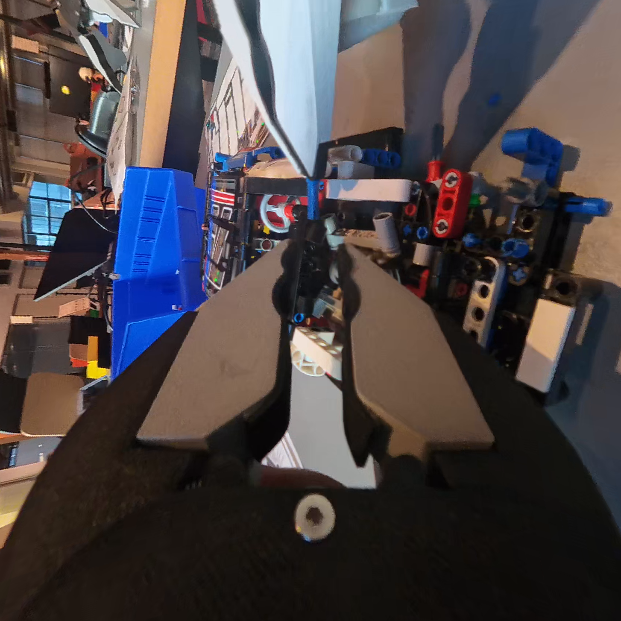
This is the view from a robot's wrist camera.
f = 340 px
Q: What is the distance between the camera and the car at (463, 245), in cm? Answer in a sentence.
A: The range from the camera to the car at (463, 245) is 11.6 cm.
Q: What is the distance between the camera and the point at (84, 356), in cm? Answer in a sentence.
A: The range from the camera to the point at (84, 356) is 449.0 cm.
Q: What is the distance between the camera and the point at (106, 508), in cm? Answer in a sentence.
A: The range from the camera to the point at (106, 508) is 5.9 cm.
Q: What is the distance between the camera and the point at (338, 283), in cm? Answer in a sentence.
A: The range from the camera to the point at (338, 283) is 14.2 cm.
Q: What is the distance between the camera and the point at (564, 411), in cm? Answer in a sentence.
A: The range from the camera to the point at (564, 411) is 11.4 cm.
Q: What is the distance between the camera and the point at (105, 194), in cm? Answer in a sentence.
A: The range from the camera to the point at (105, 194) is 279.5 cm.
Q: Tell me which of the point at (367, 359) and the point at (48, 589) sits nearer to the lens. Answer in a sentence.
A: Between the point at (367, 359) and the point at (48, 589), the one more in the foreground is the point at (48, 589).
